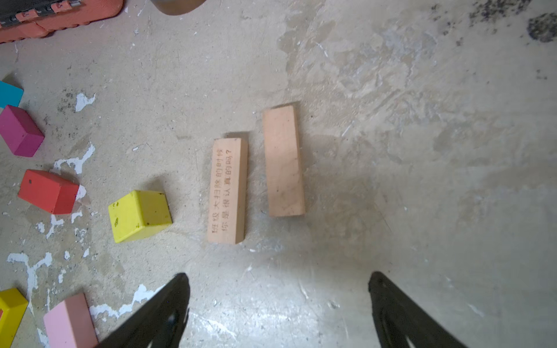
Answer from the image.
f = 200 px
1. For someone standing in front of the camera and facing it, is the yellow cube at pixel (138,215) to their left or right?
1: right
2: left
1
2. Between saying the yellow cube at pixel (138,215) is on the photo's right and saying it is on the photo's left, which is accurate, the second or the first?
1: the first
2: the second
2
